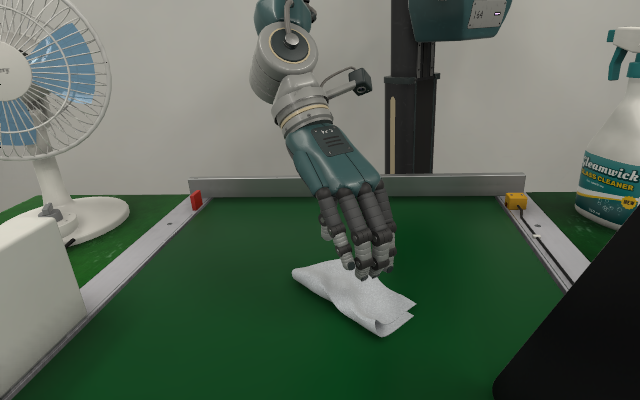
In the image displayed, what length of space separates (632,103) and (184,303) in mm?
630

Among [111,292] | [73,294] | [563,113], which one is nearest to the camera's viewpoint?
[73,294]

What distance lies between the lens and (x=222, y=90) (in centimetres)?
148.8

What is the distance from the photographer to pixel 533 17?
126.5 centimetres

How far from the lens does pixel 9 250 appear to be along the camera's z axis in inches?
14.29

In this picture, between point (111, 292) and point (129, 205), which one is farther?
point (129, 205)

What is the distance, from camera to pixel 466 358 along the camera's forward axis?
0.370m

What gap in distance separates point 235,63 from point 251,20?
6.20 inches

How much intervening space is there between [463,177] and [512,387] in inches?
17.79

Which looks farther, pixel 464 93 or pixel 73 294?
pixel 464 93

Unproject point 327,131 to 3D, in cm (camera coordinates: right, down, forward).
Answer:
(0.8, -7.2, 42.1)

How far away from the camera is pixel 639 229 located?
0.840 ft

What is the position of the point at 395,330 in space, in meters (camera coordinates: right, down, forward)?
(0.077, 0.134, 0.410)

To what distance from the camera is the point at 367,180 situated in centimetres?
39.5

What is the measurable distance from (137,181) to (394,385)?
1594 millimetres

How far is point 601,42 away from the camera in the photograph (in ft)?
4.154

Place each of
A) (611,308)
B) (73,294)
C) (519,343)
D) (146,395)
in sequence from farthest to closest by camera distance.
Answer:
(73,294)
(519,343)
(146,395)
(611,308)

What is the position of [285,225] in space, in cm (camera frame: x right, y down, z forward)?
(-5.7, 4.2, 65.8)

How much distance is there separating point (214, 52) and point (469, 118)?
94.0cm

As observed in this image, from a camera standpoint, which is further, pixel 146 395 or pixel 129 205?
pixel 129 205

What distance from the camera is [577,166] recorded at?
4.661 feet

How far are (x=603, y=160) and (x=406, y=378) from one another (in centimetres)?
44.4

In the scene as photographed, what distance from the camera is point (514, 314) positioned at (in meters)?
0.422
